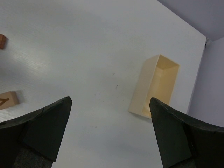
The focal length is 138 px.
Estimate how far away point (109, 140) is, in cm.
36.9
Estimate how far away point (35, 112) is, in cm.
9.9
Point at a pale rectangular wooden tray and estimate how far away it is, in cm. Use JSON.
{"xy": [154, 86], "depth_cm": 42.3}
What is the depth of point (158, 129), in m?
0.118
